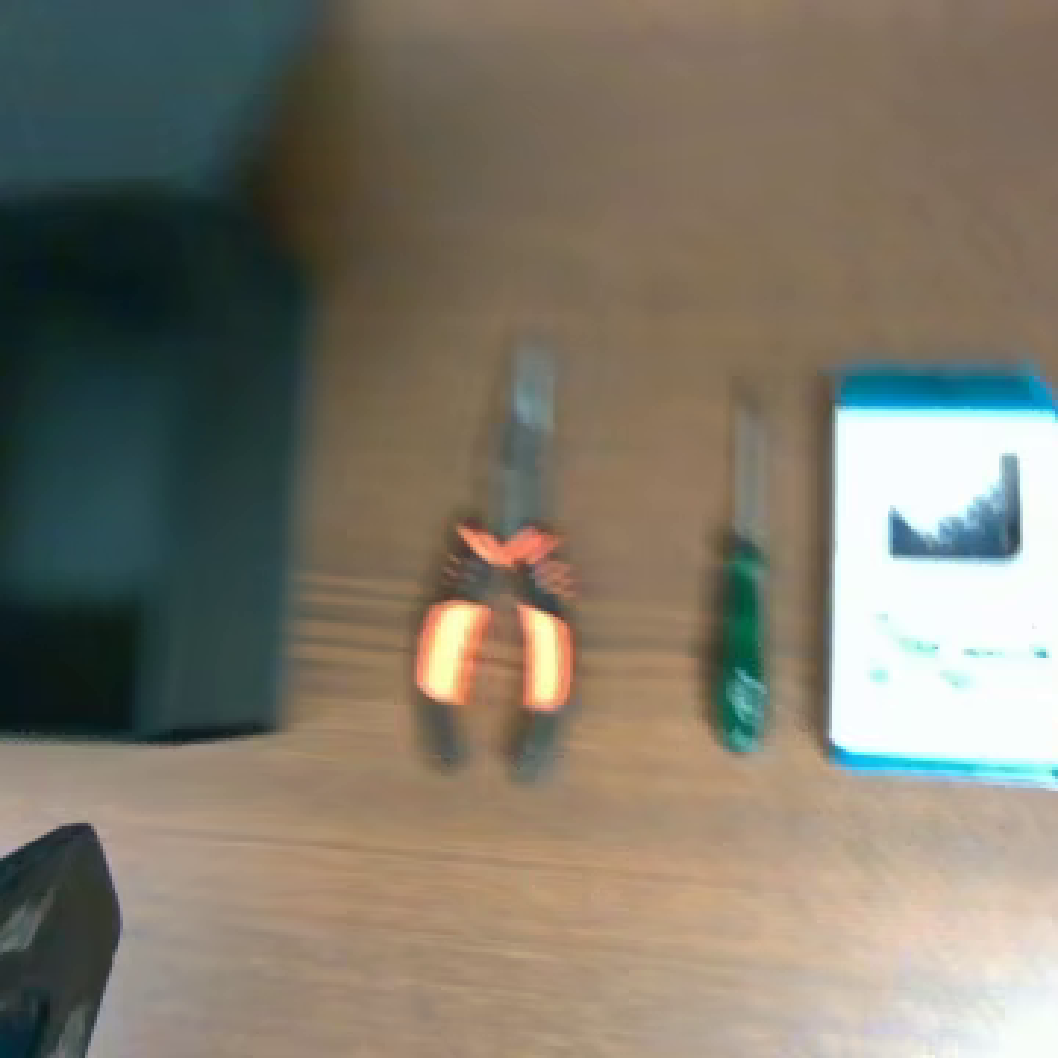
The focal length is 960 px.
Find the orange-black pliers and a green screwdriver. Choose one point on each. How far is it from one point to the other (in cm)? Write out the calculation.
Orange-black pliers: at (501, 556), depth ≈ 36.3 cm
Green screwdriver: at (742, 706), depth ≈ 33.7 cm
Difference across the image ≈ 10.2 cm
Depth difference = 36.3 - 33.7 = 2.6 cm
Total distance = √(difference across the image² + depth difference²) = √(10.2² + 2.6²) = 10.5 cm
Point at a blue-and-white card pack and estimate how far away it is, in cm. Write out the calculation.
Location: (953, 439)
Edge pixels: (950, 371), (950, 774)
Size in the image = 774 - 371 = 403 px
Actual size ≈ 14.5 cm
Distance = focal length × actual size / size in the image = 960 × 14.5 / 403 = 34.5 cm
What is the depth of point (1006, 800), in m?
0.336
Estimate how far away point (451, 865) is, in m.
0.354
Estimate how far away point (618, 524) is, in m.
0.368
